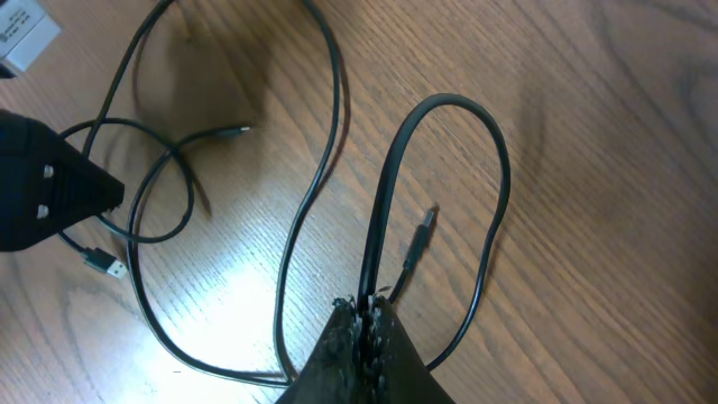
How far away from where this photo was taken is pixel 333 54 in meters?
0.29

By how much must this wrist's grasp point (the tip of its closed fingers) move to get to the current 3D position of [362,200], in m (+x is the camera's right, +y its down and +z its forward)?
(0.006, -0.035, 0.186)

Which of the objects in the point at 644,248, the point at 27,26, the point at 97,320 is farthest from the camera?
the point at 97,320

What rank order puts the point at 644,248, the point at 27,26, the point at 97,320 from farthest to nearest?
the point at 97,320 → the point at 644,248 → the point at 27,26

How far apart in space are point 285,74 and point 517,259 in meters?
0.23

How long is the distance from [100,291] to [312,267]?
180 millimetres

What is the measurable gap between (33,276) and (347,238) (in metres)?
0.27

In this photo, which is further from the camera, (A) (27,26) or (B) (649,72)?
(B) (649,72)

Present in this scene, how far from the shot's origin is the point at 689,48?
26.2 centimetres

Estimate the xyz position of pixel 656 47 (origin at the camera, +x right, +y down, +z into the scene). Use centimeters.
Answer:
(22.1, -11.2, 26.5)

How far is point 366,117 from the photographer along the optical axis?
0.28 metres

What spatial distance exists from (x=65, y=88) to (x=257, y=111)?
17.5cm

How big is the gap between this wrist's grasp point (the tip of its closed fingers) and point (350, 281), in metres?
0.19

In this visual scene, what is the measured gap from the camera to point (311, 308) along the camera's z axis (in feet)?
0.92

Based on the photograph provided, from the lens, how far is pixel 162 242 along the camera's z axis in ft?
0.97

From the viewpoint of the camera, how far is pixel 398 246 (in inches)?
10.86

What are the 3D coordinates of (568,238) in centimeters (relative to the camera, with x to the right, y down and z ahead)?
(15.5, 2.8, 26.4)

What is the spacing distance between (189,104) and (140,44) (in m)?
0.07

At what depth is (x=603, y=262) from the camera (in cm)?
26.1

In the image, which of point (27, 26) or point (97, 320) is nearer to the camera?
point (27, 26)

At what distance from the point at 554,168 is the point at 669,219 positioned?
3.39 inches

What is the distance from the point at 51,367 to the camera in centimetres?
30.0

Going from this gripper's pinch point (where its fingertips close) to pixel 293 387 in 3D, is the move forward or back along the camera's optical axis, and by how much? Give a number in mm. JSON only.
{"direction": "back", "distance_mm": 34}

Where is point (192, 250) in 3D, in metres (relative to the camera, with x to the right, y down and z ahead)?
(-0.132, 0.041, 0.292)

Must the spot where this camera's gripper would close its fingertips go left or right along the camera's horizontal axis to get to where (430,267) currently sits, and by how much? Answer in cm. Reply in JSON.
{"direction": "right", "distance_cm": 5.6}

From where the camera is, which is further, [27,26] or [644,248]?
[644,248]

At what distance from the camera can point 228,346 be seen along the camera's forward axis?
0.937 ft
